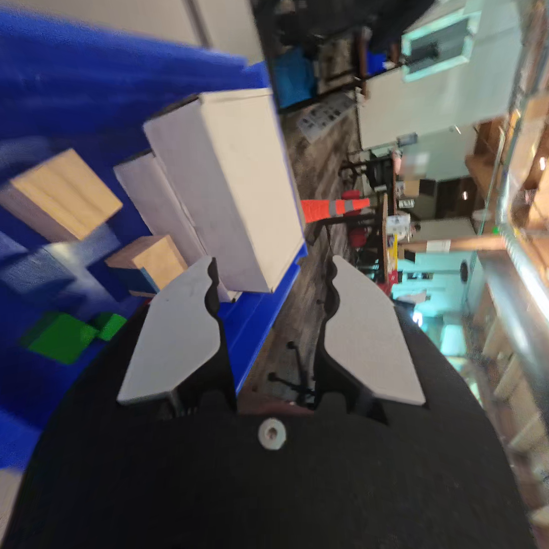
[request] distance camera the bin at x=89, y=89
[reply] 4.9 inches.
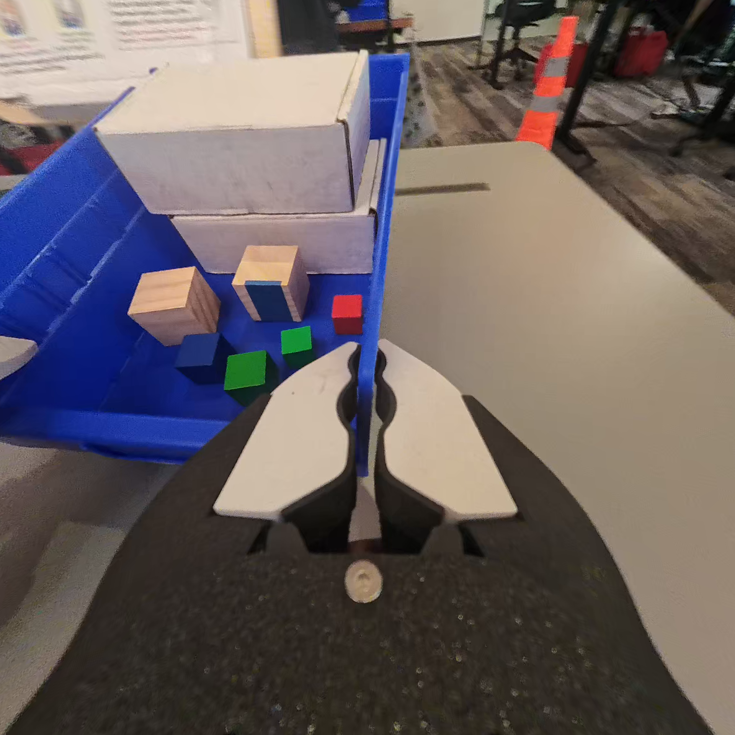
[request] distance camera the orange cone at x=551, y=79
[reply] 52.4 inches.
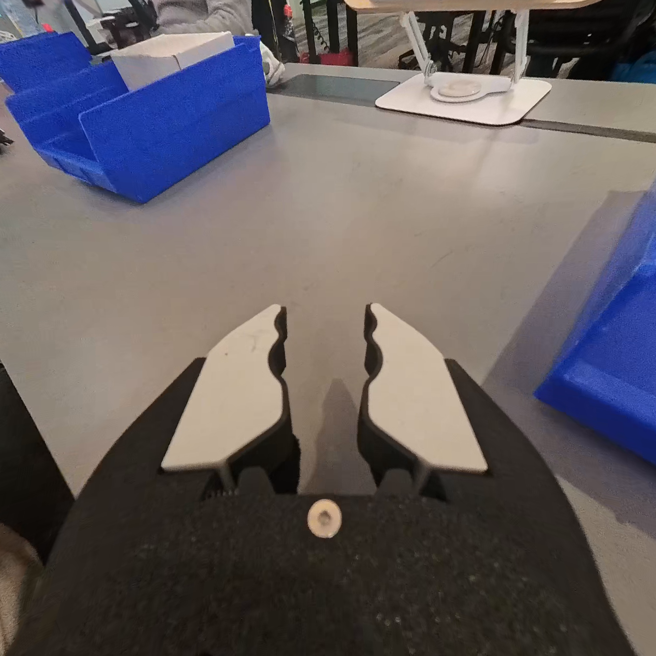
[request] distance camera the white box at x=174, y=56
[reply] 13.8 inches.
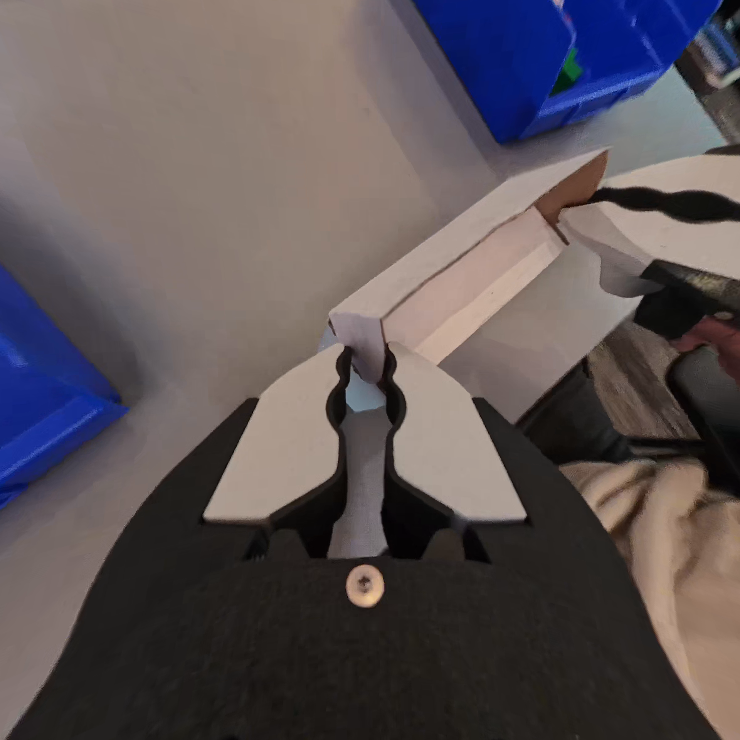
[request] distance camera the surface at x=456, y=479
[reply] 2.8 inches.
